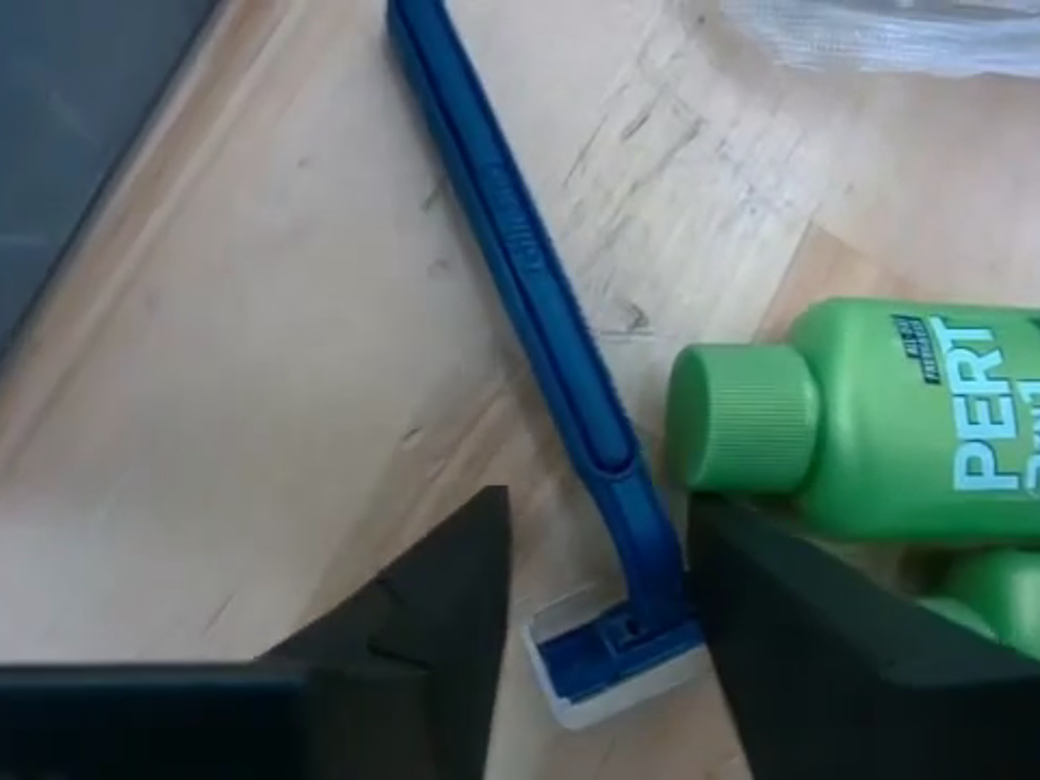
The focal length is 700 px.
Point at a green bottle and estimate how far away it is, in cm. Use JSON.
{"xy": [952, 423], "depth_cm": 9.5}
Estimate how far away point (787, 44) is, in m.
0.126
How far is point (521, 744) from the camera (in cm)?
10.9
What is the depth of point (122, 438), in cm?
10.5
